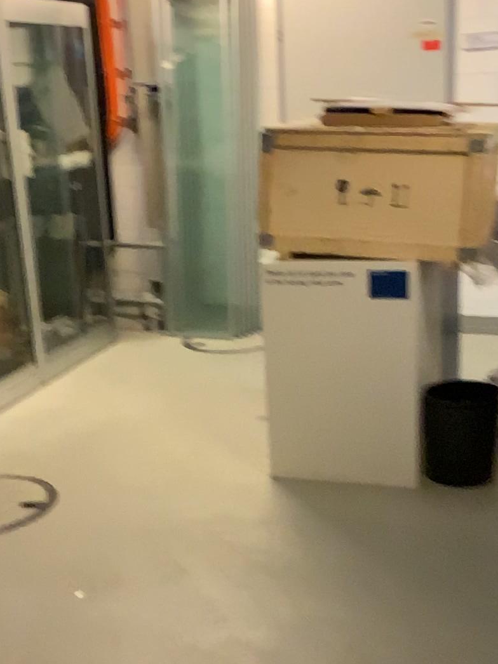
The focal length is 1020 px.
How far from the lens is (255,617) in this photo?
2952mm

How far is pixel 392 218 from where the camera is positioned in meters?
3.71

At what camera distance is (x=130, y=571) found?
3.32 meters

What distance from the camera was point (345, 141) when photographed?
3.71 meters

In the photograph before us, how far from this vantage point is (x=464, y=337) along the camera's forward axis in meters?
4.57

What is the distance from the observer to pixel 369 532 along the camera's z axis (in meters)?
3.53

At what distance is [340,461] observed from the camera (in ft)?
13.0

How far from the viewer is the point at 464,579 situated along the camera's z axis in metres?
3.14

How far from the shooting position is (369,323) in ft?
12.6
